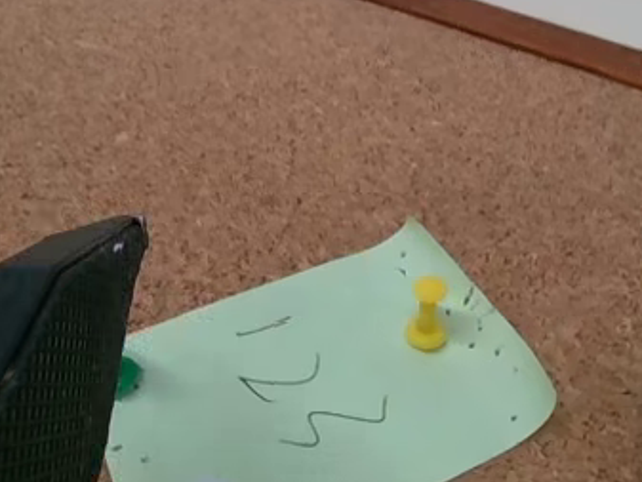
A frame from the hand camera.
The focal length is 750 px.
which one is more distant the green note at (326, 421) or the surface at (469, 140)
the surface at (469, 140)
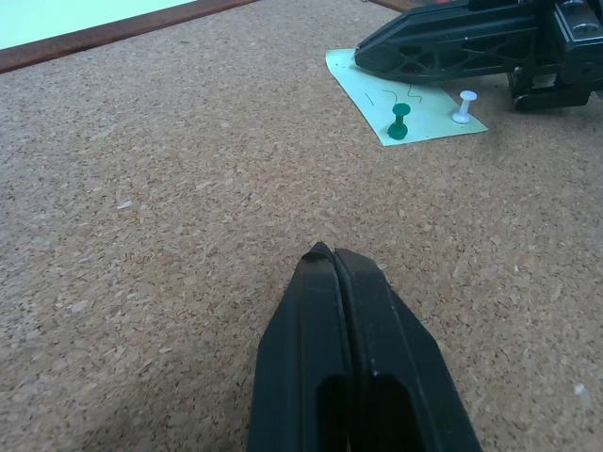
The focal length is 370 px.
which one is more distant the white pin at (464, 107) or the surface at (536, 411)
the white pin at (464, 107)
